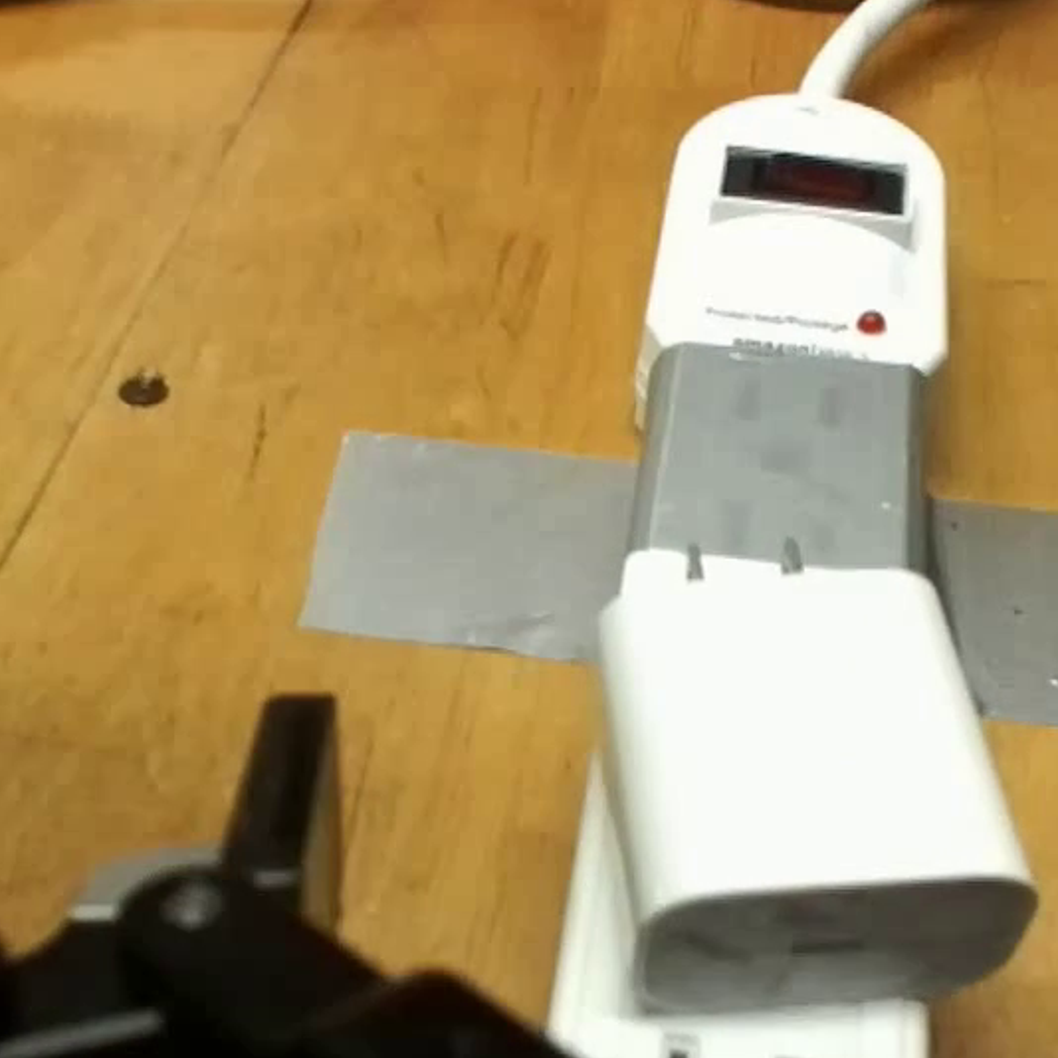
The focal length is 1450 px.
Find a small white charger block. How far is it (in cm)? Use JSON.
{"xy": [811, 815], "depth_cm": 16.2}
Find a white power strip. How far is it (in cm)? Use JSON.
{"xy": [660, 1057], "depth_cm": 16.3}
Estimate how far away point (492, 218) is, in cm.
30.7
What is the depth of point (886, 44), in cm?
35.1
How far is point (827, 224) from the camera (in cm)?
25.3
